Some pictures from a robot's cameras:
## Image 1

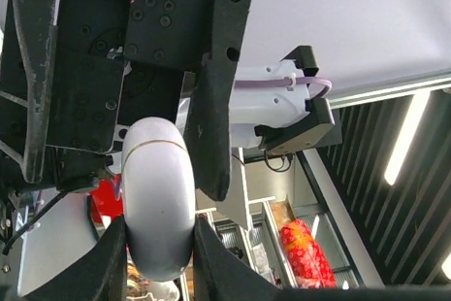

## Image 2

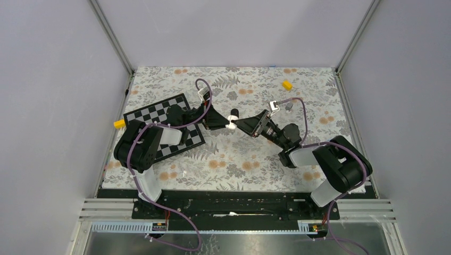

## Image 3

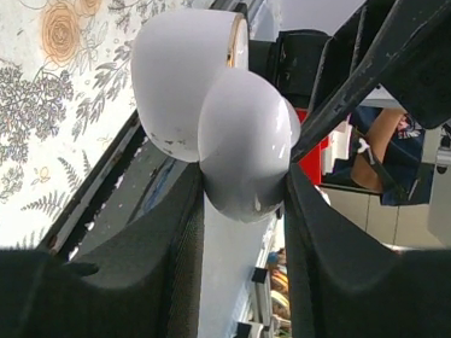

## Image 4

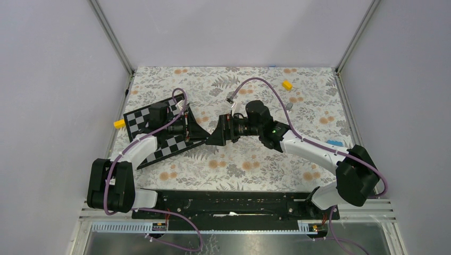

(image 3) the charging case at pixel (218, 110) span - 0.036 metres
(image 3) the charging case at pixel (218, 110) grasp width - 0.023 metres
